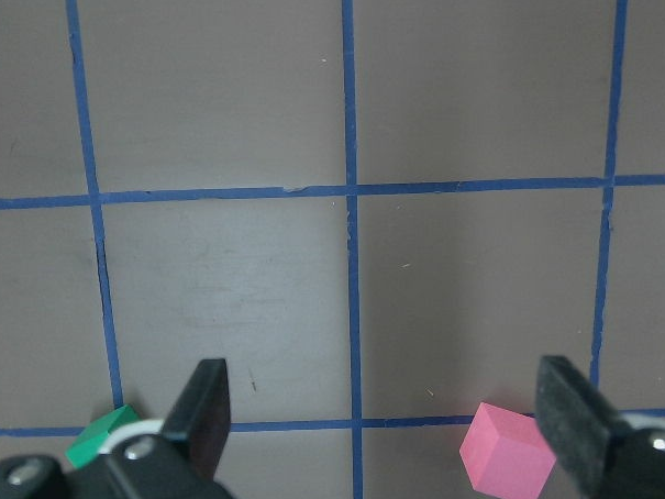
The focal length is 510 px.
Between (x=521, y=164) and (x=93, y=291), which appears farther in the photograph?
(x=93, y=291)

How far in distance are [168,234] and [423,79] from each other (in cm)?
27.5

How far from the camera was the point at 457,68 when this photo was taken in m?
0.453

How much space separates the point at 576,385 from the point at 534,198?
1.263 feet

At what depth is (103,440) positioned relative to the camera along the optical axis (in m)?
0.479

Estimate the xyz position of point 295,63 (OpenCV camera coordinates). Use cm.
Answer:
(-3.3, -16.5, 45.5)

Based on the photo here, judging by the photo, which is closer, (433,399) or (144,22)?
(144,22)

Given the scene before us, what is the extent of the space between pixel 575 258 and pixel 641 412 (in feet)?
0.597

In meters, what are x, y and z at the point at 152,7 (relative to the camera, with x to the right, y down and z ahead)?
(-0.157, -0.211, 0.447)

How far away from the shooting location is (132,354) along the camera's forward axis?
0.515 metres

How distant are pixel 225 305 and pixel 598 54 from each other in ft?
1.354

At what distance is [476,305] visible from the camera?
49.8cm

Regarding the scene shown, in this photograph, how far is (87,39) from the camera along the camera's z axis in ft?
1.489

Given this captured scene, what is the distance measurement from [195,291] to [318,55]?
24.9 centimetres

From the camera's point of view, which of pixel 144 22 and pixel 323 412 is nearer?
pixel 144 22

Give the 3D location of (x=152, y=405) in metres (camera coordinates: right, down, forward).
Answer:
(-0.182, 0.157, 0.526)

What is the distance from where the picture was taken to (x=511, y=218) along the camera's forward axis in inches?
18.90

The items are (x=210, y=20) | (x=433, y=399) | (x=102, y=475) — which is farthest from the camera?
(x=433, y=399)

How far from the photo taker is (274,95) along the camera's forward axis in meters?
0.461

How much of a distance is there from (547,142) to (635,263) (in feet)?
0.485

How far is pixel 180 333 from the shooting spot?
1.671ft

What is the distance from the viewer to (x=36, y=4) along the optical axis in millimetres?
449

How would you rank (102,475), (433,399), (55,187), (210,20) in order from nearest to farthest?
(102,475) < (210,20) < (55,187) < (433,399)
